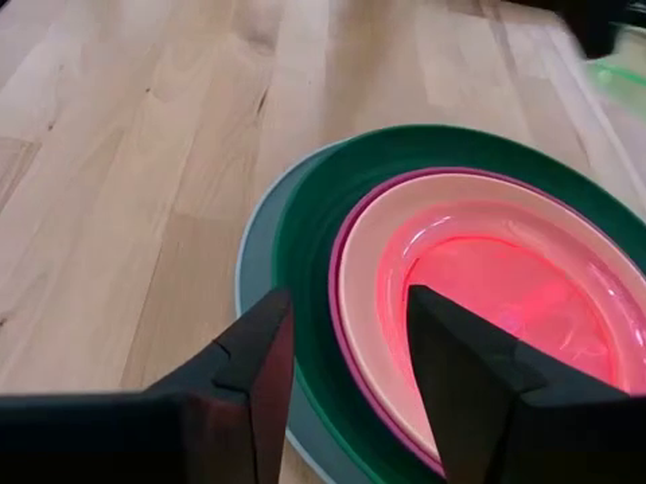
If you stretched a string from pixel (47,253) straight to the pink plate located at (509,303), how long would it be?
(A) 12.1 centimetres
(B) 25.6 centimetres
(B)
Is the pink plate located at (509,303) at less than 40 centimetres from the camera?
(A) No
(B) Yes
(B)
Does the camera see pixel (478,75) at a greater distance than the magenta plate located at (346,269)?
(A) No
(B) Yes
(B)
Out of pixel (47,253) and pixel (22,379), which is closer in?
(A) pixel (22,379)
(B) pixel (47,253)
(A)
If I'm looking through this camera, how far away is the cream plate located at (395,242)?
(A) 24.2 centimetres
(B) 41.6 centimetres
(A)
